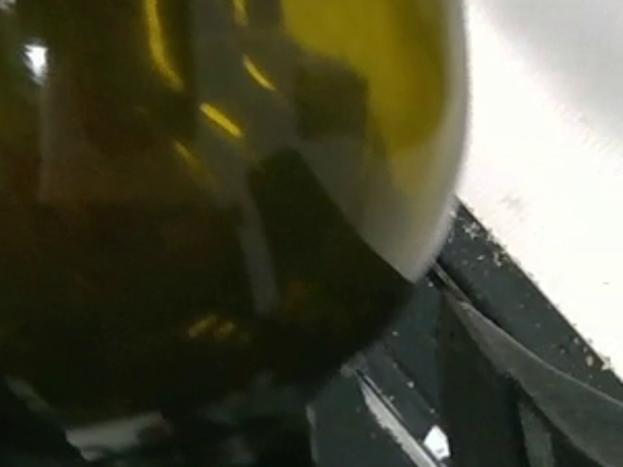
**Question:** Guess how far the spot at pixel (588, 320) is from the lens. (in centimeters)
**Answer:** 34.4 cm.

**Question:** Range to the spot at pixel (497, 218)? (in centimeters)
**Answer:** 35.1 cm.

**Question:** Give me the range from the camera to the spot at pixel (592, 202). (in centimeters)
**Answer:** 33.1 cm.

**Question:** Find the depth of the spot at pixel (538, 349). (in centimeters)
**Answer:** 36.1 cm.

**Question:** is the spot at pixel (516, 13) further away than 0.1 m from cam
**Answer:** Yep.

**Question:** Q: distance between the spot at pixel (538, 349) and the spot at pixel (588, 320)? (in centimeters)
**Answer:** 2.8 cm.

